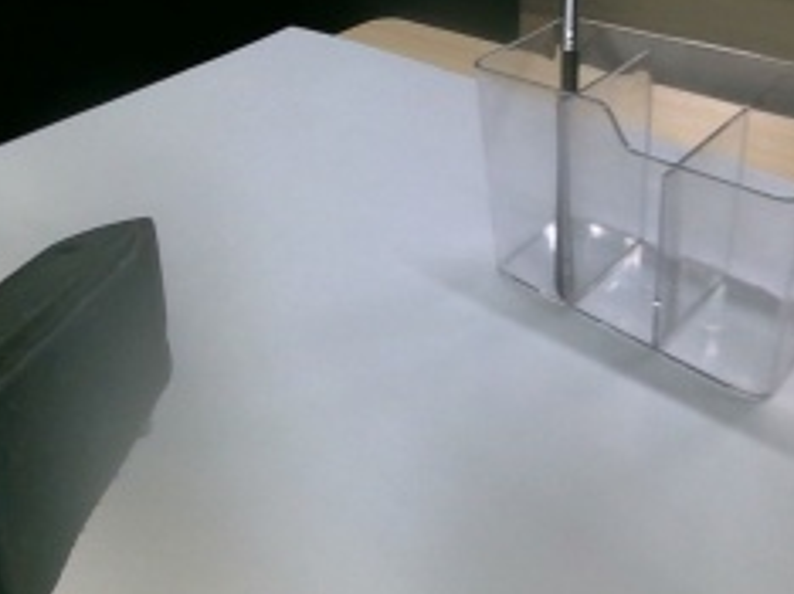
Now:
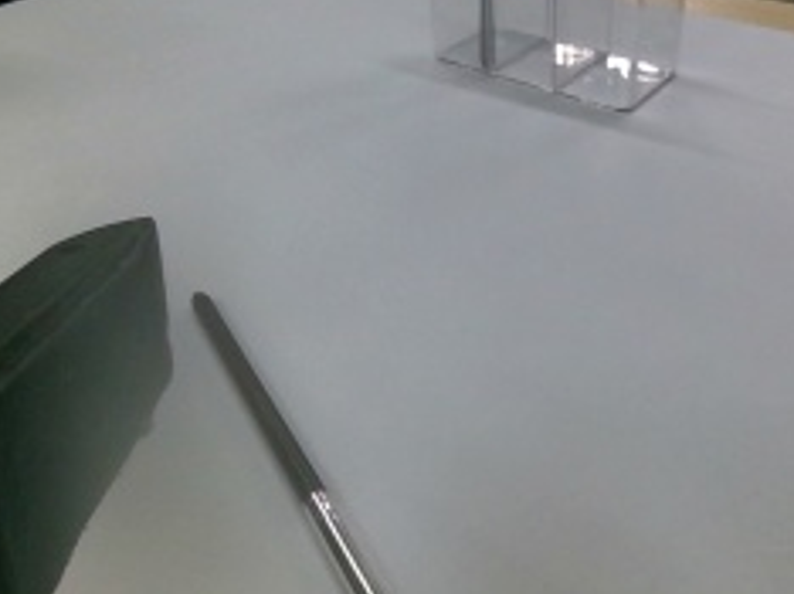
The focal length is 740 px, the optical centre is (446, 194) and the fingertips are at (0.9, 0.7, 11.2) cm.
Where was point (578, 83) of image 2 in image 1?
[687, 333]
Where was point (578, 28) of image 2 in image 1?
[687, 250]
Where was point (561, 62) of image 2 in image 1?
[665, 301]
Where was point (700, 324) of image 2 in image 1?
out of view
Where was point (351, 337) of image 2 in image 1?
out of view
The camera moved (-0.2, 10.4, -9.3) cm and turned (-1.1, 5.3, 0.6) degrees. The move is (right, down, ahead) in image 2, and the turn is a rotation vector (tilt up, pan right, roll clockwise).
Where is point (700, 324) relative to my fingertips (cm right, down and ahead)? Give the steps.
Match in image 1: out of view, so can't triangulate
Depth by eye ≈ 24.1 cm
Right of the camera = (x − centre x) × depth / focal length = (700 − 446) × 24.1 / 740 = 8.3 cm
Down from the camera = (y − centre y) × depth / focal length = (324 − 194) × 24.1 / 740 = 4.2 cm
Offset = (right, down, depth) − fingertips = (8.3, 4.2, 24.1) − (0.9, 0.7, 11.2) = (7.4, 3.5, 12.9) cm
Would the fingertips close on that exact spot? no
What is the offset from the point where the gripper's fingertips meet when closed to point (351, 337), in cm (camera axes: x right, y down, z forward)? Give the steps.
Match in image 1: out of view, so can't triangulate
Depth by eye ≈ 24.8 cm
Right of the camera = (x − centre x) × depth / focal length = (351 − 446) × 24.8 / 740 = -3.2 cm
Down from the camera = (y − centre y) × depth / focal length = (337 − 194) × 24.8 / 740 = 4.8 cm
Offset = (right, down, depth) − fingertips = (-3.2, 4.8, 24.8) − (0.9, 0.7, 11.2) = (-4.1, 4.1, 13.6) cm
Would the fingertips close on that exact spot? no
